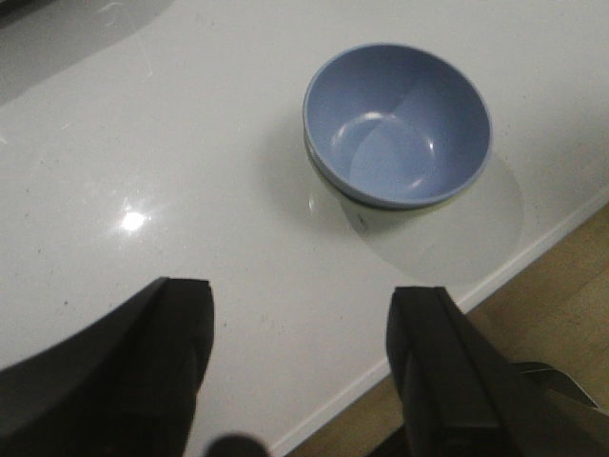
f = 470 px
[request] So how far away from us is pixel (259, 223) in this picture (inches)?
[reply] 14.7 inches
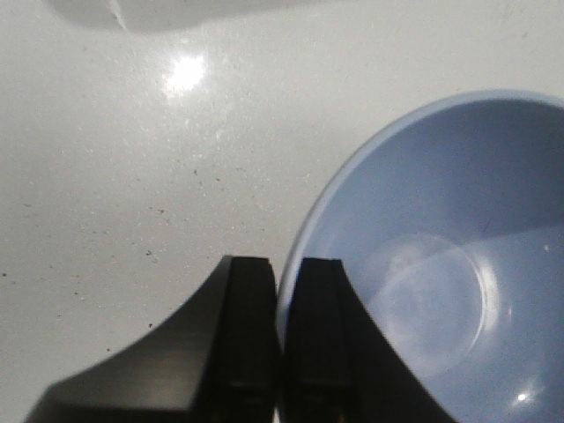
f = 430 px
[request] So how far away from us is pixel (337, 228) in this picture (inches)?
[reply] 5.6 inches
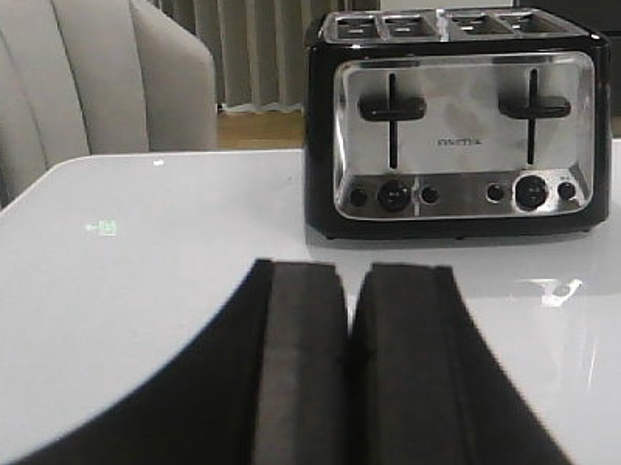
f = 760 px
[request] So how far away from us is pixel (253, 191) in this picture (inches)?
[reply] 31.3 inches
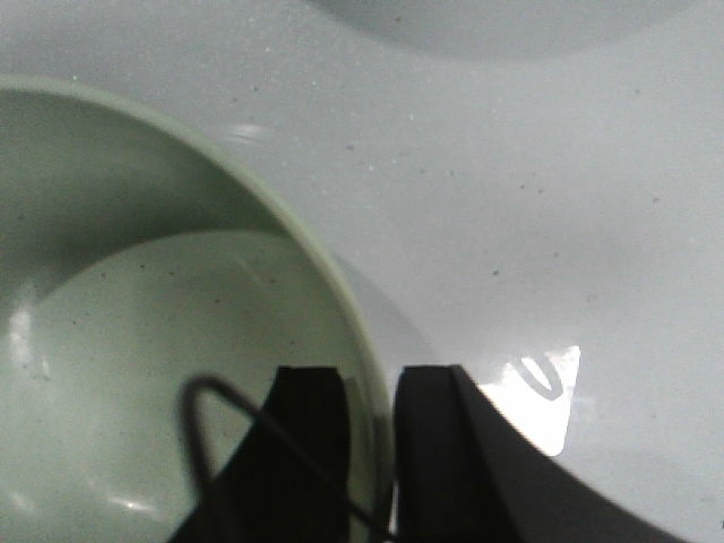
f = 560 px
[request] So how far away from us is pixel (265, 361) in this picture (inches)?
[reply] 6.0 inches
